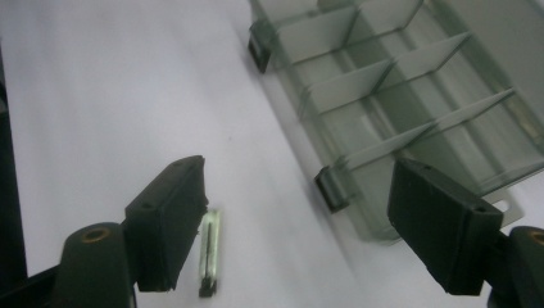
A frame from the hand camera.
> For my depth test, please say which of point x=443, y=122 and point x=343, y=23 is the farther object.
point x=343, y=23
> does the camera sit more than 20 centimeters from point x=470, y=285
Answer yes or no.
no
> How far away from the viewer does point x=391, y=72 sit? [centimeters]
18.5 centimeters
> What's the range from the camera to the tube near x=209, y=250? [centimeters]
17.5 centimeters
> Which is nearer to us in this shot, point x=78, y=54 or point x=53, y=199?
point x=53, y=199
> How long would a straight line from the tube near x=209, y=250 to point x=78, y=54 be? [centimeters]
18.7 centimeters
